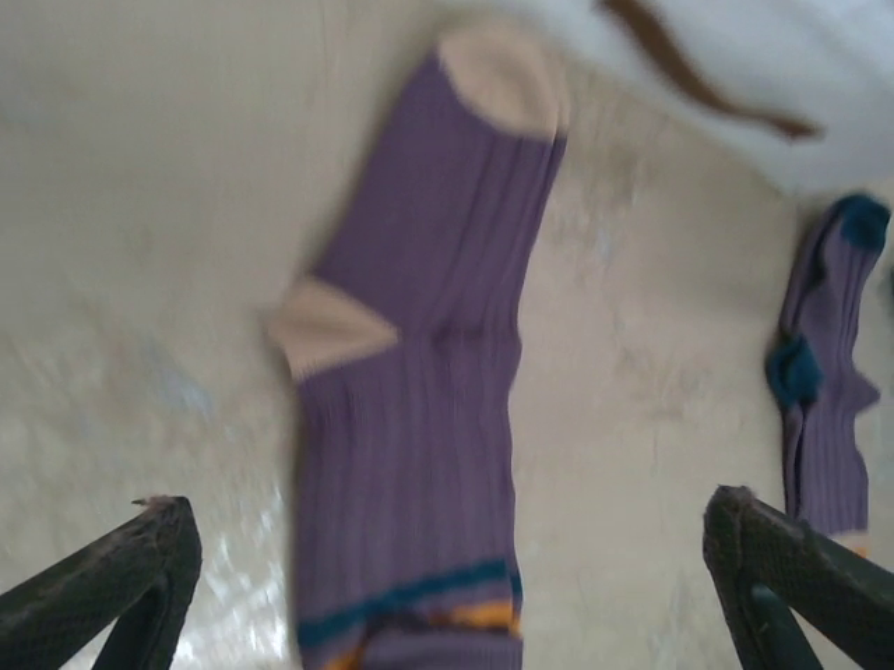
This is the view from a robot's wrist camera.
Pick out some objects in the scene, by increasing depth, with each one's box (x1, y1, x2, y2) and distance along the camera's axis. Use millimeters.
- purple sock: [271, 25, 567, 670]; 223 mm
- purple sock: [767, 195, 890, 535]; 378 mm

